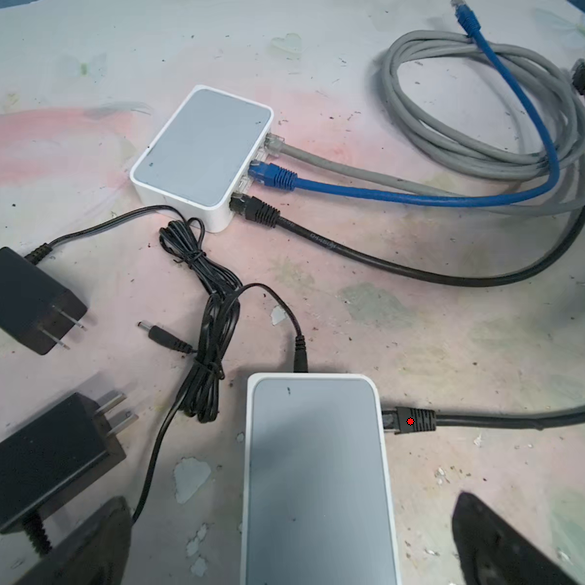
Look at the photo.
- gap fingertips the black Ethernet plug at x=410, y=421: 11 cm
